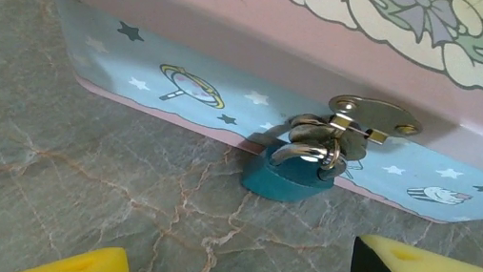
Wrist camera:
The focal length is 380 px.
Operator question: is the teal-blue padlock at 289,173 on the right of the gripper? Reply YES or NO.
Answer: YES
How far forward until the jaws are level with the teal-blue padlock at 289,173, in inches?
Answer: 1.1in
